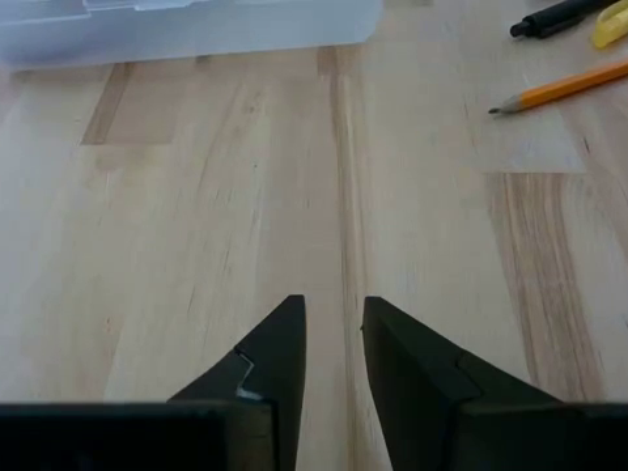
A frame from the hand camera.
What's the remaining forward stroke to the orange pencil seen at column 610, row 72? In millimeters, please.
120 mm or so.

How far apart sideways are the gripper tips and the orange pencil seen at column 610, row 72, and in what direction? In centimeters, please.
Maybe 14.0 cm to the right.

